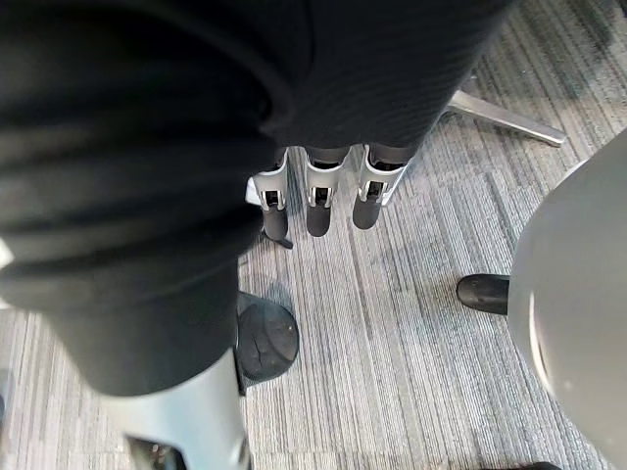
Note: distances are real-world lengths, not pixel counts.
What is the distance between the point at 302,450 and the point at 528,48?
909mm

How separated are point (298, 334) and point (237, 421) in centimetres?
59.0

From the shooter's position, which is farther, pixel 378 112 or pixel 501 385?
pixel 501 385

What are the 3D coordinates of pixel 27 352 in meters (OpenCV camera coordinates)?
(-1.058, 0.404, 1.114)

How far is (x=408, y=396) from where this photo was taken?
0.529m

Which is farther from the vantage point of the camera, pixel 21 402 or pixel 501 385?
pixel 21 402

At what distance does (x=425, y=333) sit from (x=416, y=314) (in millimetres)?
35

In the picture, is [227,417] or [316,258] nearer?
[227,417]

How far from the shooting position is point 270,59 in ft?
0.157

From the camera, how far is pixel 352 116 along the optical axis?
64 millimetres

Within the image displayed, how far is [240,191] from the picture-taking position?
61 mm

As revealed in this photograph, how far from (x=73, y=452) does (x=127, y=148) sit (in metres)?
1.233

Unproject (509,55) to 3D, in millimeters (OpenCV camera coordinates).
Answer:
(406, -382, 582)

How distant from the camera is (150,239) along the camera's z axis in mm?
52

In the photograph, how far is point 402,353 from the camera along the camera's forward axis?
548 mm

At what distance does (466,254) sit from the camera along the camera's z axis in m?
0.542

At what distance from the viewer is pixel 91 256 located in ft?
0.163

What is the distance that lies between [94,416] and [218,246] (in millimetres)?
1127

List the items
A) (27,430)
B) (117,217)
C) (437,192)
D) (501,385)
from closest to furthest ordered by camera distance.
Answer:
(117,217) → (501,385) → (437,192) → (27,430)

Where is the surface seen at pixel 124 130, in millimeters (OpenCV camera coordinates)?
(-26, -17, 43)

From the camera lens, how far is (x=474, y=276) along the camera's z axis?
0.523 meters

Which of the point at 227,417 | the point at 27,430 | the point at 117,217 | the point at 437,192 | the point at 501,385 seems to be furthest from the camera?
the point at 27,430

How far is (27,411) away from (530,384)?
1.496 metres
